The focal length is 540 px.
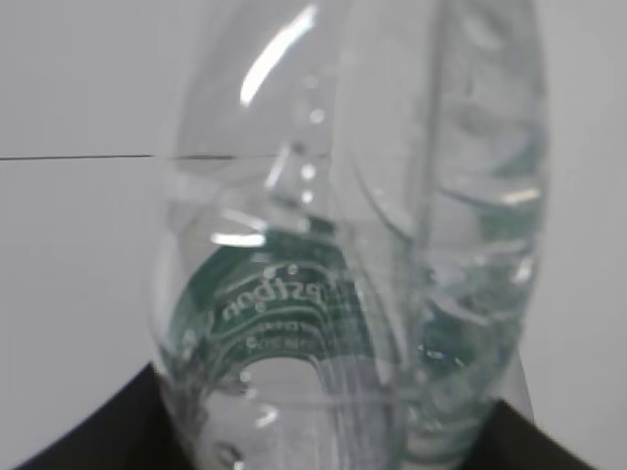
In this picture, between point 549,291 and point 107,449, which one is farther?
point 549,291

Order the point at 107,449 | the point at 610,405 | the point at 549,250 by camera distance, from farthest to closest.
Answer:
the point at 549,250 → the point at 610,405 → the point at 107,449

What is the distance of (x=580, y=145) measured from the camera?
1.132 ft

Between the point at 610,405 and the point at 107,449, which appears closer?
the point at 107,449

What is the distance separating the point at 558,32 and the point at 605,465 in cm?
27.2

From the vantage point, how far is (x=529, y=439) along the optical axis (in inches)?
3.29

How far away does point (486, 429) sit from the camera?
0.087m

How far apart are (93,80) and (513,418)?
34.9 centimetres

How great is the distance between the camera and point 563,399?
372mm

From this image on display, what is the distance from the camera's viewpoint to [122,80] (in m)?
0.361

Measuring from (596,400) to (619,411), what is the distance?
0.021 meters

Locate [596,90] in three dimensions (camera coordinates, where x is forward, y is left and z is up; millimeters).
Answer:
(327, -167, 86)

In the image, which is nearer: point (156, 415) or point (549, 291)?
point (156, 415)

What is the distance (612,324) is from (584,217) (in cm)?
6.7

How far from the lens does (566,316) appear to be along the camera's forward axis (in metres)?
0.366

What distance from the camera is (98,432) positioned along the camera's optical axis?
0.081 m

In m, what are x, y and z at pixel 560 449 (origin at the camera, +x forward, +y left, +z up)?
(0.080, -0.035, -0.031)

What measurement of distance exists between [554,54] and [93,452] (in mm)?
383

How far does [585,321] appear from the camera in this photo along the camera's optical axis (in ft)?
1.132

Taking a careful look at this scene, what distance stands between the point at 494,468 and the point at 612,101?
0.976 feet

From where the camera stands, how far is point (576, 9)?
1.130ft

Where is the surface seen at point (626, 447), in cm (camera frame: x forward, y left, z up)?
(31.0, -17.3, -11.7)

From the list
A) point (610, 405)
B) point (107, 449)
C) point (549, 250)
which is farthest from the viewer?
point (549, 250)
